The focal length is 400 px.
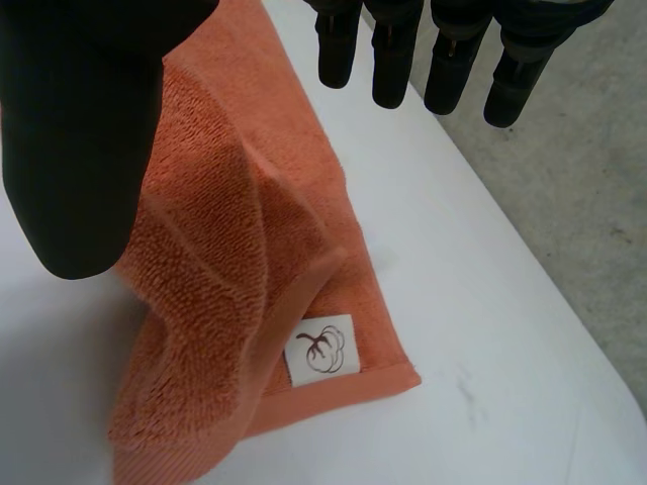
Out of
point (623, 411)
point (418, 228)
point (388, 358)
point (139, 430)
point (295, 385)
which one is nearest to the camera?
point (139, 430)

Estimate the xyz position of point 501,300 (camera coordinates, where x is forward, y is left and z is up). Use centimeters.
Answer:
(42.9, -19.7, -6.6)

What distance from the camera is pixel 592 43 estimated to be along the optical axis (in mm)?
516

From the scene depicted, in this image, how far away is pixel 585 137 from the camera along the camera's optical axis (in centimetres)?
54.1

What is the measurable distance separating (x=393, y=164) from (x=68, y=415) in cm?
36.8

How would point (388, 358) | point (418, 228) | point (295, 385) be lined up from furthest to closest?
point (418, 228) → point (388, 358) → point (295, 385)

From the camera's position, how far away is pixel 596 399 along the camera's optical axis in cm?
46.3

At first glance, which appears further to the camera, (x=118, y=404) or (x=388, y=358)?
(x=388, y=358)

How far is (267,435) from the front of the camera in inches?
7.14

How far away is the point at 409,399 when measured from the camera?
25.4cm

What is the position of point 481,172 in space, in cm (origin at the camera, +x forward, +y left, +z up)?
(63.2, -25.7, 10.7)

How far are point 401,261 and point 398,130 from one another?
0.226m

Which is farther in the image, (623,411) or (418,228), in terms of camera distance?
(623,411)

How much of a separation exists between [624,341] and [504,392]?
1.178 ft

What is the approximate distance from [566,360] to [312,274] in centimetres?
39.4

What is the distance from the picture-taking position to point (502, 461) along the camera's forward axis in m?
0.282

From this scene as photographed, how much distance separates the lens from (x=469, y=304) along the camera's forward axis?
1.233ft

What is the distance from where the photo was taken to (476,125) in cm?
62.3

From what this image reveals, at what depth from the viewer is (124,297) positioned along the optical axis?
173mm

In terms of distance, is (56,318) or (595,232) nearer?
(56,318)

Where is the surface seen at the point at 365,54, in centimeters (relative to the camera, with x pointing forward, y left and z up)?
(58.2, -6.7, 27.2)

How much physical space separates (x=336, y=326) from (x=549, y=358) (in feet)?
1.054

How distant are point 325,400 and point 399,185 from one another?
0.260 m
